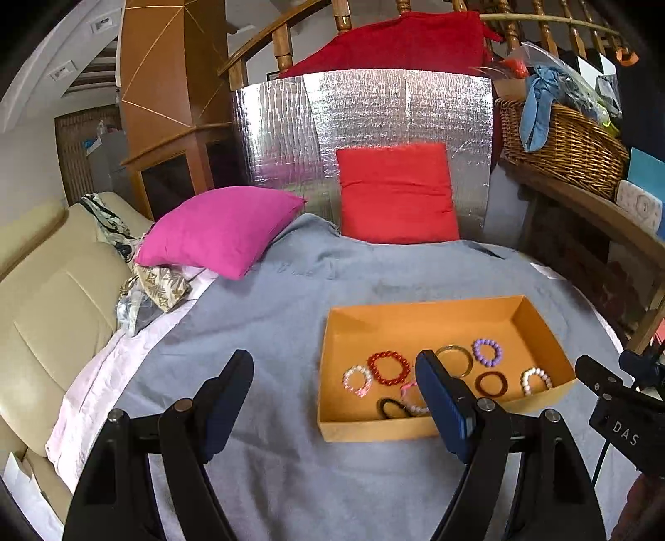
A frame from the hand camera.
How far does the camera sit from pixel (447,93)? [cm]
65.7 cm, roughly.

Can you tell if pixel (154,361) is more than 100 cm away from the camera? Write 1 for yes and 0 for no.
0

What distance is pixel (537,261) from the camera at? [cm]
Roughly 60.6 cm from the viewpoint.

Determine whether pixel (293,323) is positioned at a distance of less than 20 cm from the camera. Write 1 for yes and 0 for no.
0

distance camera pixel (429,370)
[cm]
Its depth is about 9.6 cm.

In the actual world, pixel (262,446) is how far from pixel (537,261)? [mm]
approx 853 mm

